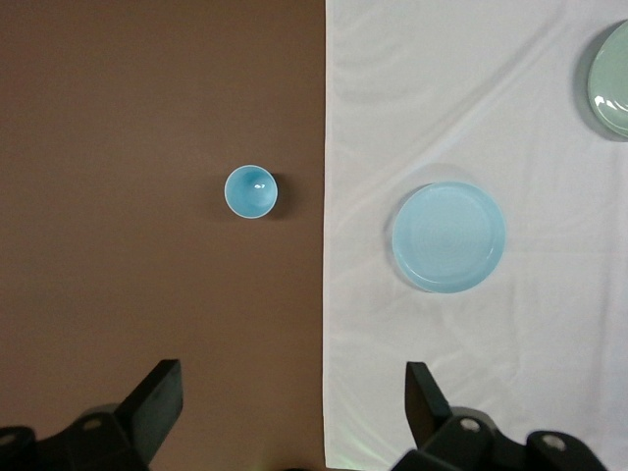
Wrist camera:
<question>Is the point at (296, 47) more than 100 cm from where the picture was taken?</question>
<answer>nope</answer>
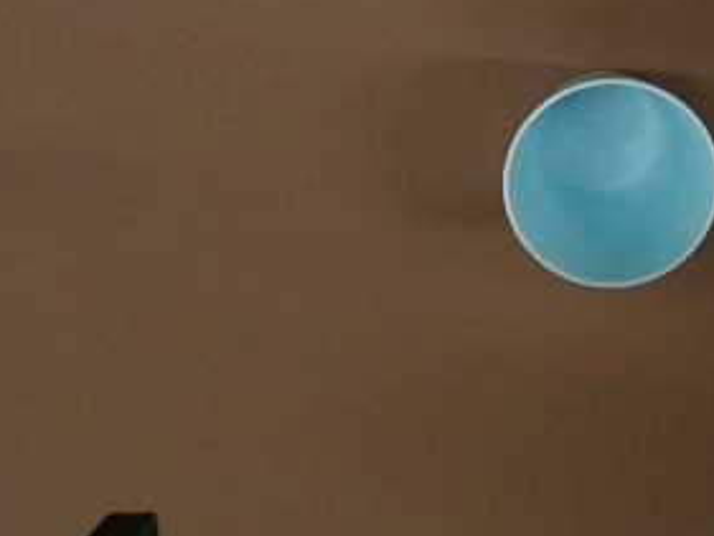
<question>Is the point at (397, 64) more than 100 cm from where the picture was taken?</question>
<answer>nope</answer>
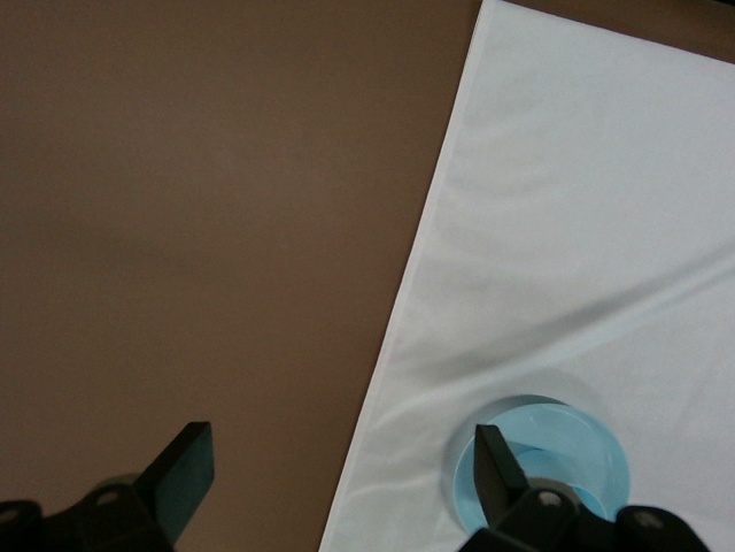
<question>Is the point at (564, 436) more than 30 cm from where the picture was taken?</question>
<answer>yep</answer>
